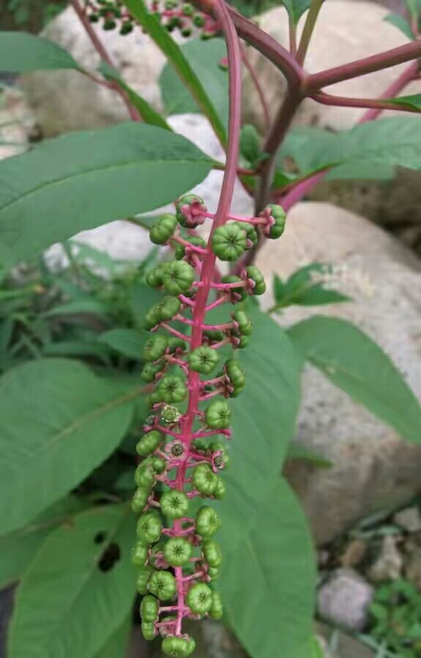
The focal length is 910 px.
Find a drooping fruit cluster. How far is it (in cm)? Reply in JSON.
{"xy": [190, 415], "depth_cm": 22.1}
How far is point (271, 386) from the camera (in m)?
0.290
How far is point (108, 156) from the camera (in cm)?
26.7
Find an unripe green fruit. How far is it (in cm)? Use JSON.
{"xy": [228, 242], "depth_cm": 20.9}
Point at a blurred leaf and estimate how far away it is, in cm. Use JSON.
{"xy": [134, 97], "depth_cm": 29.8}
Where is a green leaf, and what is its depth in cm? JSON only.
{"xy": [259, 425], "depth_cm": 28.0}
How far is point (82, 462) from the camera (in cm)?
36.8
